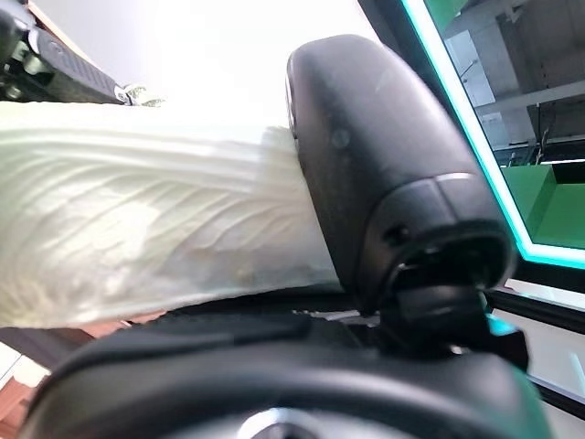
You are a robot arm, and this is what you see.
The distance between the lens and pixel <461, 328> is 5.3 centimeters.
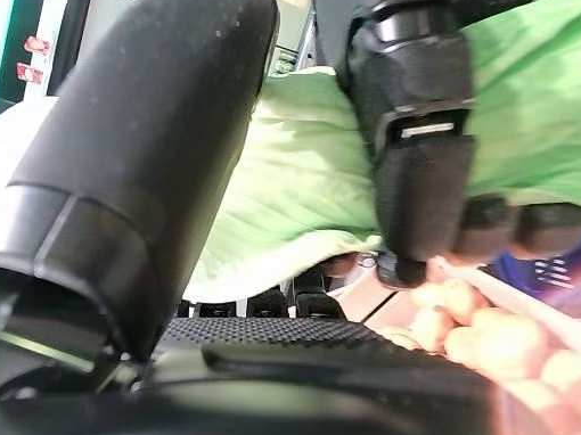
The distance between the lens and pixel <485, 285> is 51.4 centimeters.
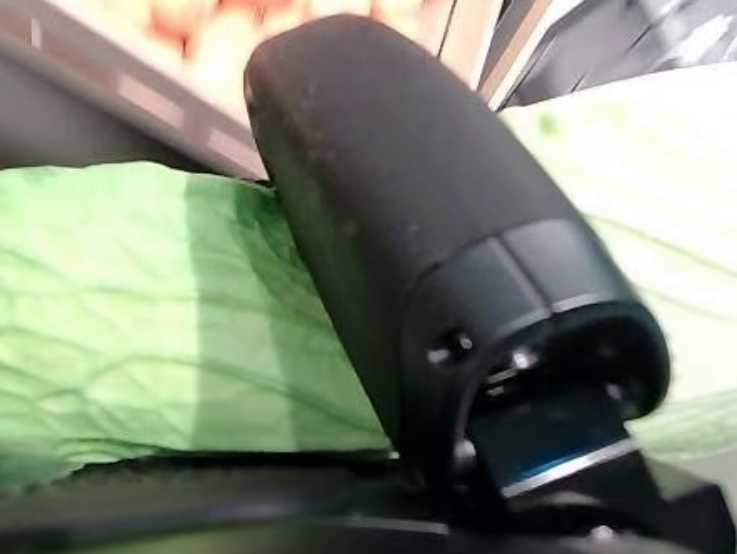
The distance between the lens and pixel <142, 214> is 9.2 centimeters.
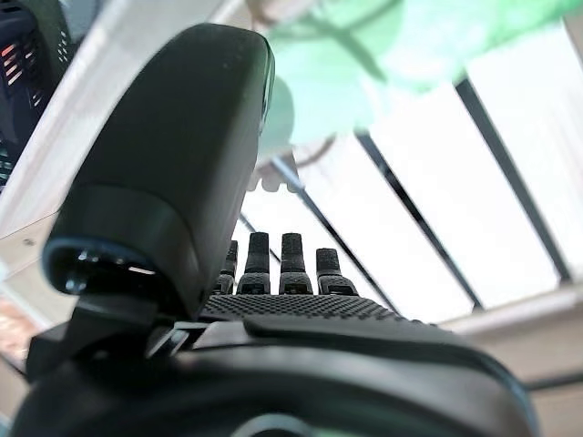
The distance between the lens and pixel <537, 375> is 21.9 centimeters.
